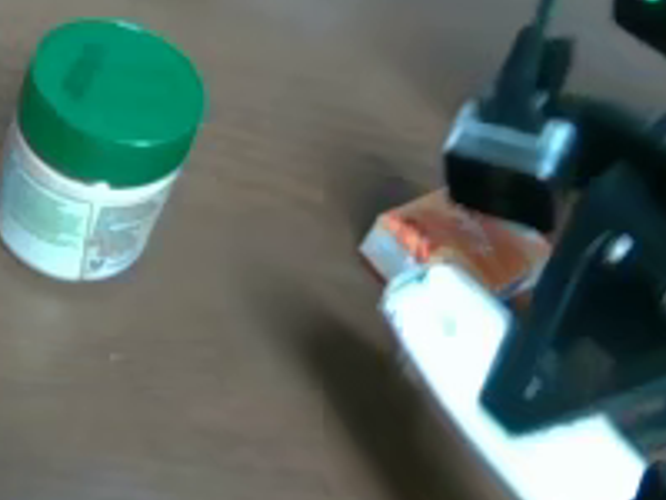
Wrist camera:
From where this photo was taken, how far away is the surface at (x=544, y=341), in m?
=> 0.343 m
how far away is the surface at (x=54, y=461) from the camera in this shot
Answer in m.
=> 0.372 m
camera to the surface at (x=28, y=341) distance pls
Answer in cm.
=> 39.5 cm
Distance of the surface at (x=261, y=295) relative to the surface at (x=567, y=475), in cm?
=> 15.9 cm
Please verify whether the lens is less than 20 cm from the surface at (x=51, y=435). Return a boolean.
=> False
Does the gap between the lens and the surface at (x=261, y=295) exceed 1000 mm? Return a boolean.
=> False
